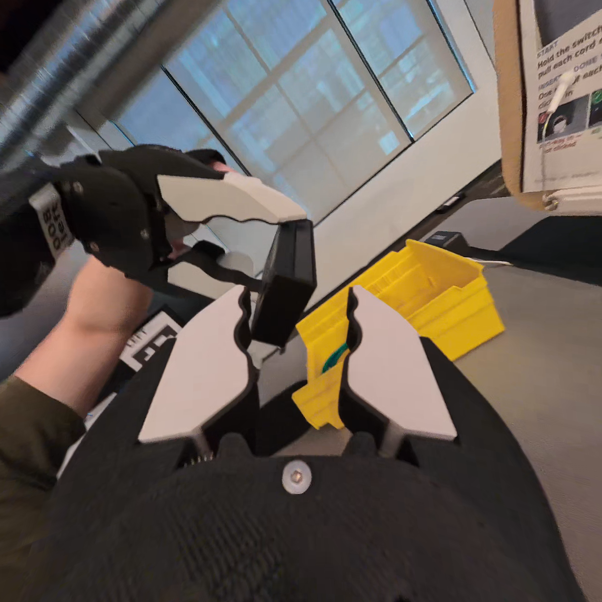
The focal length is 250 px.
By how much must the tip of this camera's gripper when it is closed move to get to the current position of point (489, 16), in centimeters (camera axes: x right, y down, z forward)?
(164.7, -247.2, 205.5)

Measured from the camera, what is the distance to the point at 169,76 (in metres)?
2.381

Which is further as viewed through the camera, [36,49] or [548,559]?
[36,49]

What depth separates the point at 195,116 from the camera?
2.509 meters

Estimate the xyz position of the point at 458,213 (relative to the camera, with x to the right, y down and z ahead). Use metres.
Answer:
(0.415, -0.231, 0.665)

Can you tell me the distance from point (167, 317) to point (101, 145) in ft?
8.158

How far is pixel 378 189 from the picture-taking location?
2.725 m

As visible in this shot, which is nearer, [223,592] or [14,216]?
[223,592]

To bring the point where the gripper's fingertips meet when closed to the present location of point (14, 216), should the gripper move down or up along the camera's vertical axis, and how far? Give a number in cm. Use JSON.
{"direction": "up", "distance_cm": 3.2}

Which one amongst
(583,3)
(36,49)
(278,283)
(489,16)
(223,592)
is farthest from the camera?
(489,16)

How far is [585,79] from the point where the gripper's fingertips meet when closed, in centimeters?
26.3

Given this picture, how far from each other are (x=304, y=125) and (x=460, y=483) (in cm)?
312.9

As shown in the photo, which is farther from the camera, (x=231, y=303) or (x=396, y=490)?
(x=231, y=303)

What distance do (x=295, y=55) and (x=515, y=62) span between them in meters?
3.055

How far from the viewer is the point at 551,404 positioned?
0.761ft

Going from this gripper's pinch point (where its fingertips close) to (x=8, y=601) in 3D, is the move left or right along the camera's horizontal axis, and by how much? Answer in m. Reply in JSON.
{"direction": "left", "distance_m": 0.287}

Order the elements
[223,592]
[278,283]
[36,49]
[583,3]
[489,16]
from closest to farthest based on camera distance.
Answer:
[223,592]
[278,283]
[583,3]
[36,49]
[489,16]

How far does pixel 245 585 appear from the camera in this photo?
3.8cm

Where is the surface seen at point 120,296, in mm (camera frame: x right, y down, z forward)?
(-241, -7, 338)

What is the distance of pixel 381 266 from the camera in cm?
48.4

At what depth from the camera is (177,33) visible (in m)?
2.250

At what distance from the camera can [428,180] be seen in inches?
106.86

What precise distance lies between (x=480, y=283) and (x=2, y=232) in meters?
0.374

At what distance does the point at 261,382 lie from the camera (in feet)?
2.263

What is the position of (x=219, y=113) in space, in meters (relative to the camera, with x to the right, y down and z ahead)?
(-0.813, -1.868, 2.515)

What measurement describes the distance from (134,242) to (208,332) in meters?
0.124

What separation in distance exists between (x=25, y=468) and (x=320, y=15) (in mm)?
3518
